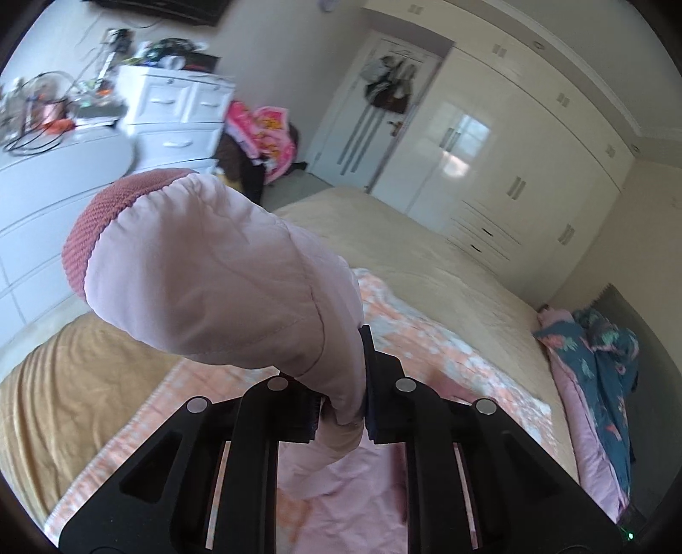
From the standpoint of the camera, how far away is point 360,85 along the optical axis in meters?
2.471

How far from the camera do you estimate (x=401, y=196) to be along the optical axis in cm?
243.1

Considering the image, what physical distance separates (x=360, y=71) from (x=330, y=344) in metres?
3.286

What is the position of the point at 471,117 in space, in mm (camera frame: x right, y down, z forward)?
(1194, -1405, 1887)

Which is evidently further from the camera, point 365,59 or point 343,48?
point 365,59

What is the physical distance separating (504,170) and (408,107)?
1.225 metres

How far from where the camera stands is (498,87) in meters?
1.639

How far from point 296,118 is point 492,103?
75.56 inches

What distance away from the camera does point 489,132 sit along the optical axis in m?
1.880

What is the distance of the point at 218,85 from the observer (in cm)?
87.5

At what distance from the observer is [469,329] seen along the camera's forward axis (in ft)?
2.837

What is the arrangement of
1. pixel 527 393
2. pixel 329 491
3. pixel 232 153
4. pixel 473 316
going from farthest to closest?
pixel 232 153 → pixel 473 316 → pixel 527 393 → pixel 329 491

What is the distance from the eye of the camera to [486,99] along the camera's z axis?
174.4 centimetres

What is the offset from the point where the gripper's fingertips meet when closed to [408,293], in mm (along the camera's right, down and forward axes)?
(230, 41, 742)

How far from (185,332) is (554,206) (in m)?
2.926

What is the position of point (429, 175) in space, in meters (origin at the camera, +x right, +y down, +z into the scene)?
(0.840, -0.901, 2.262)

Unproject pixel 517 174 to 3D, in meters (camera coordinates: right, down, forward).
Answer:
(1.674, -0.913, 1.950)

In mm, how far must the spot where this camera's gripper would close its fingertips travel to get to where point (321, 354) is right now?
58

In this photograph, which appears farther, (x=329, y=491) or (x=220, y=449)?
(x=329, y=491)

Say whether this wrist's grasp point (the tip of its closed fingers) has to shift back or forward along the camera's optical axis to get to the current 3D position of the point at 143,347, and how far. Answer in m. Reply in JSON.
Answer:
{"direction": "forward", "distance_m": 0.215}

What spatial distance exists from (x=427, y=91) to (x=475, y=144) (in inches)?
26.11

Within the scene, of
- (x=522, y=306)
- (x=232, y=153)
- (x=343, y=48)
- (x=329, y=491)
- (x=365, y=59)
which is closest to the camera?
(x=329, y=491)

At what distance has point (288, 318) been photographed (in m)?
0.072

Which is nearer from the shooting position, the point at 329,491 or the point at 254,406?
the point at 254,406

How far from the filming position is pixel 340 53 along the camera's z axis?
206.5 cm

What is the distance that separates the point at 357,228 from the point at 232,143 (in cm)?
84.2

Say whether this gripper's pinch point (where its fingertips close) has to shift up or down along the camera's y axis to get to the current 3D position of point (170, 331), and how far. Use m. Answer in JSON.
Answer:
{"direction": "up", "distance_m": 0.018}
